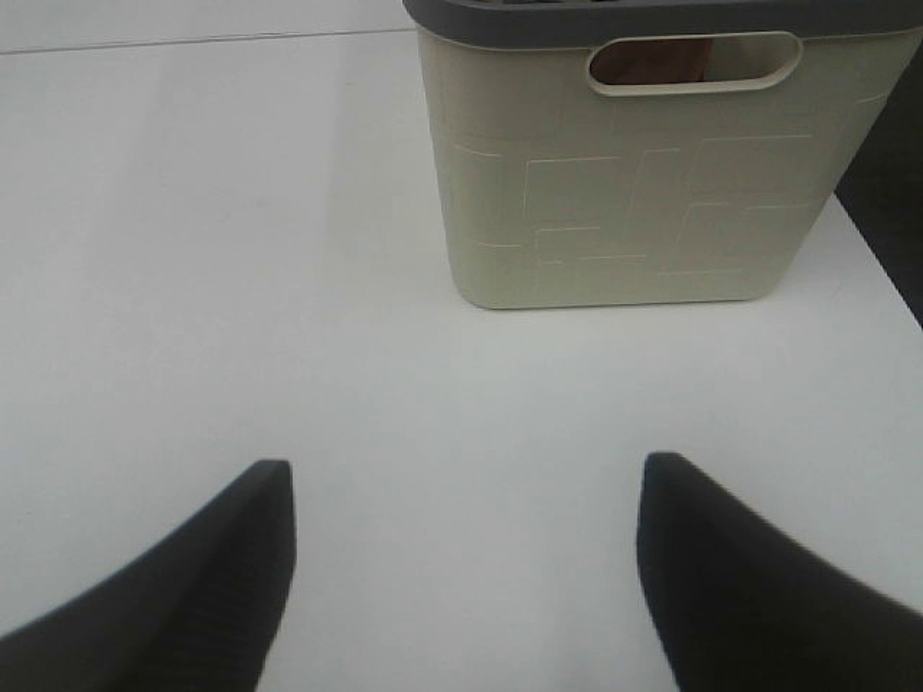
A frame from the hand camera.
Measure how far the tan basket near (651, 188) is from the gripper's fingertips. About 11.8 inches.
